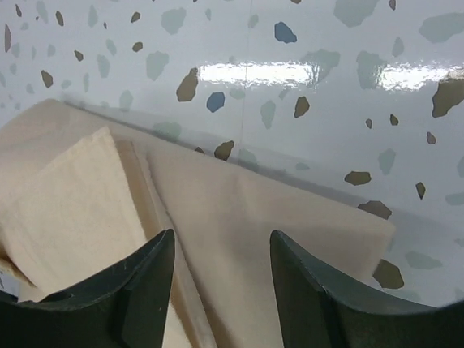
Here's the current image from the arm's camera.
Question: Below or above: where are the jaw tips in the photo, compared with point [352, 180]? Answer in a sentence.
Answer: The jaw tips appear below point [352, 180] in the photo.

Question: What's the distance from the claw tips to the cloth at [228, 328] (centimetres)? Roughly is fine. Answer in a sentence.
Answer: The cloth at [228, 328] is located 9 centimetres from the end effector's fingertips.

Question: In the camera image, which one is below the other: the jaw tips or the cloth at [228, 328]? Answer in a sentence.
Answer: The cloth at [228, 328] appears below the jaw tips in the camera image.

